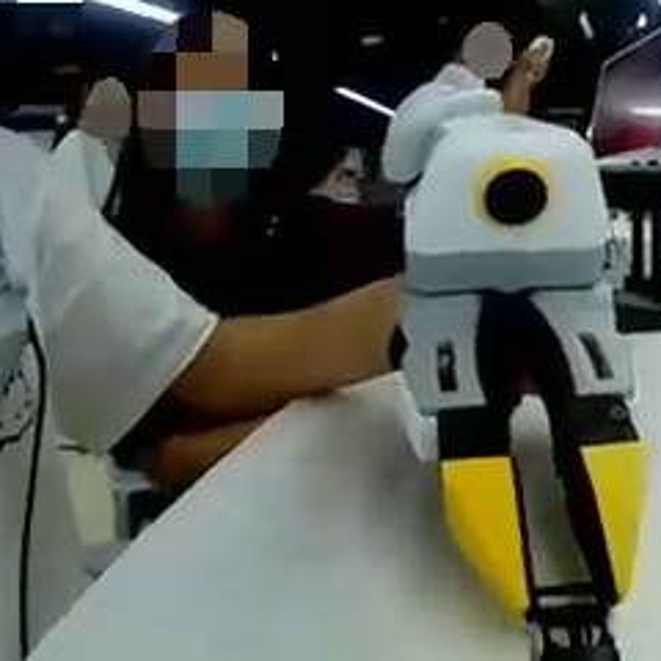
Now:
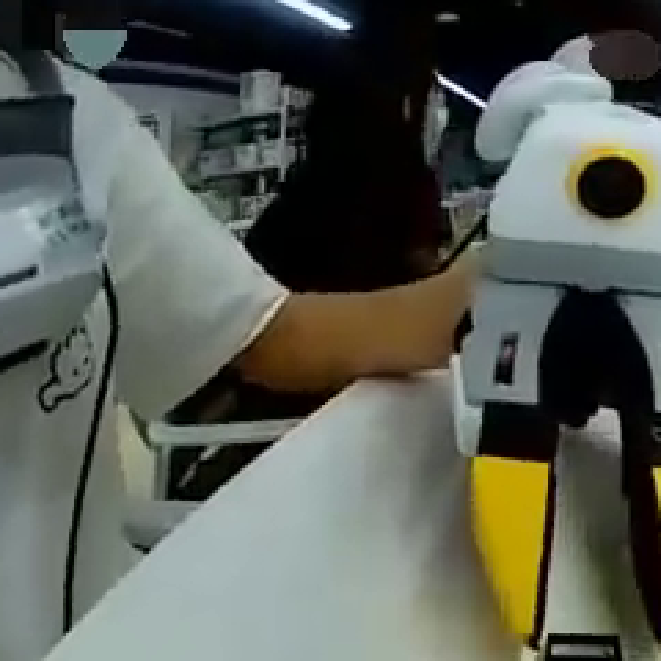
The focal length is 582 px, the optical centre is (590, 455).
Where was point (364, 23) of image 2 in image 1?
[289, 52]
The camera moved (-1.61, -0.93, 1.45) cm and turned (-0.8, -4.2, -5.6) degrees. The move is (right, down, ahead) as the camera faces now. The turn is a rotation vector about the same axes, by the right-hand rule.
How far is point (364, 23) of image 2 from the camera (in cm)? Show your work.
Same point in image 1: (289, 52)
Lens distortion: too large to triangulate
Estimated depth ~ 379.9 cm
